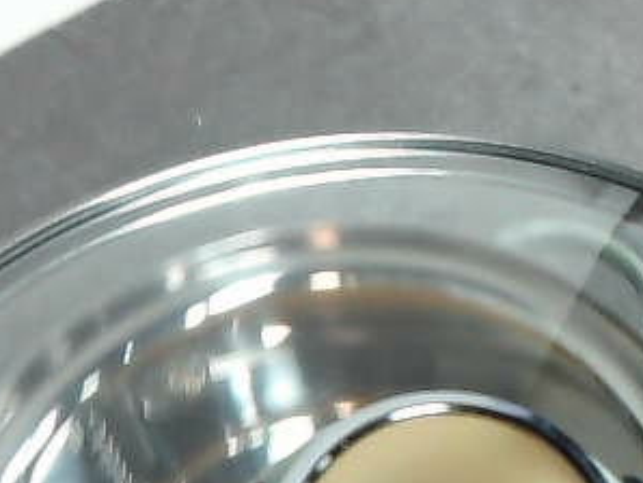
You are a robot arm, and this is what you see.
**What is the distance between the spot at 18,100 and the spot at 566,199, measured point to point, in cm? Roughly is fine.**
I get 46 cm.

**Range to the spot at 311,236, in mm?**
That's 242 mm.

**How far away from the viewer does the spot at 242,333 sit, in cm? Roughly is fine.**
Approximately 23 cm.

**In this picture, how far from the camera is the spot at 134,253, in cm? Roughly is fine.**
It's about 23 cm away.

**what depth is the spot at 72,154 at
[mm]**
The spot at 72,154 sits about 593 mm away.

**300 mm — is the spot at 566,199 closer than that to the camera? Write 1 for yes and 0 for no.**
1

